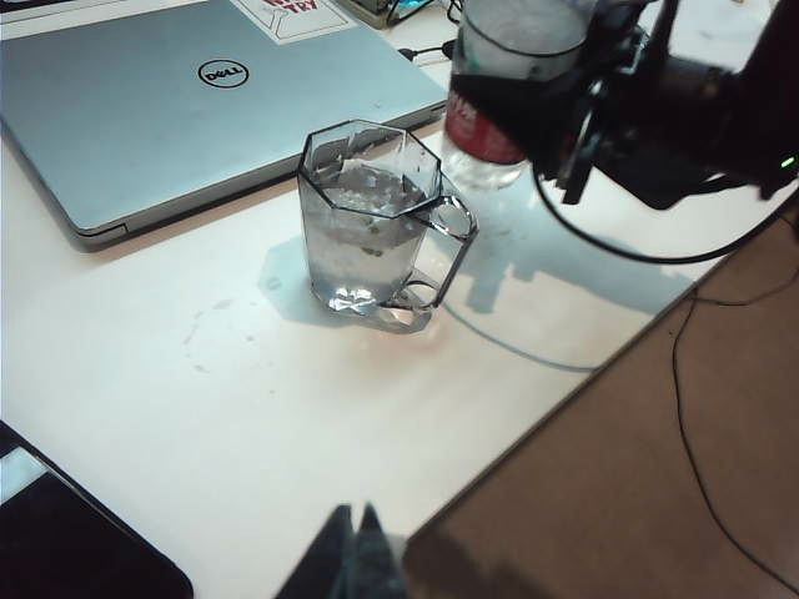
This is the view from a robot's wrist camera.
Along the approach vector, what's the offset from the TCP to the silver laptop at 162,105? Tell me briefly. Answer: The gripper's remaining advance to be level with the silver laptop at 162,105 is 0.387 meters.
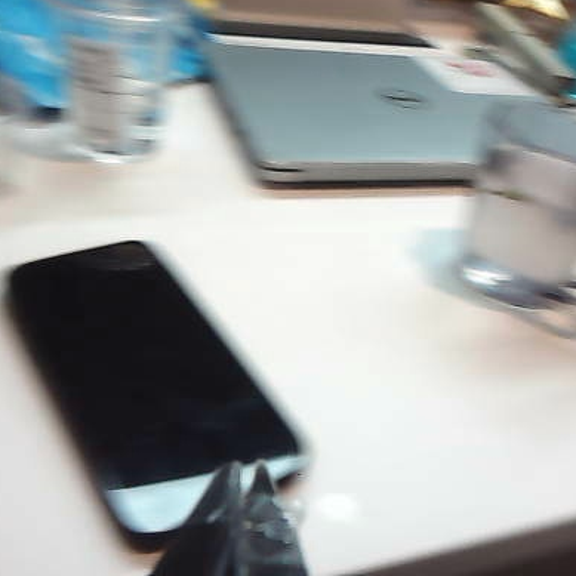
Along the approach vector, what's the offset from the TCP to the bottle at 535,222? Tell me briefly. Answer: The gripper's remaining advance to be level with the bottle at 535,222 is 0.259 meters.
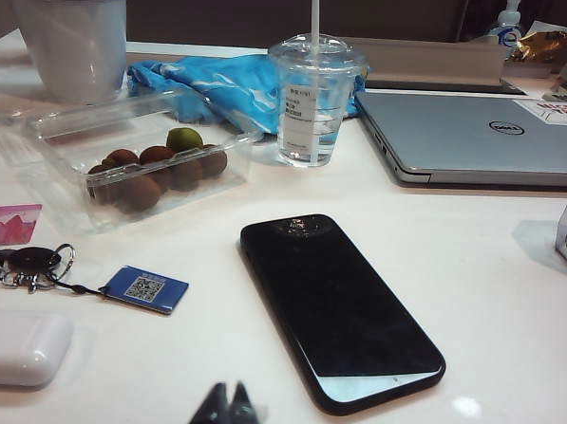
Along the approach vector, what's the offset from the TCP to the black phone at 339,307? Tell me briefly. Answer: The gripper's remaining advance to be level with the black phone at 339,307 is 0.155 meters.
